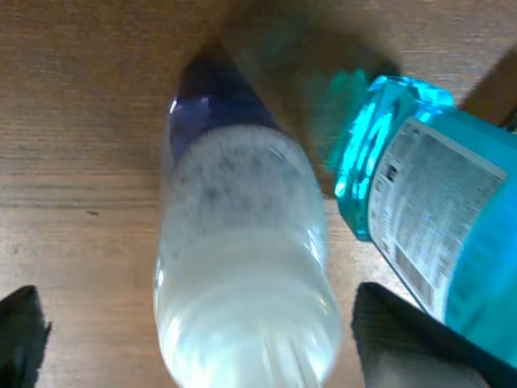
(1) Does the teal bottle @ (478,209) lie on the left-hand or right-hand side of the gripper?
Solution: right
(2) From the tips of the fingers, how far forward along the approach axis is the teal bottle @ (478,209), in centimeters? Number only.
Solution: 2.9
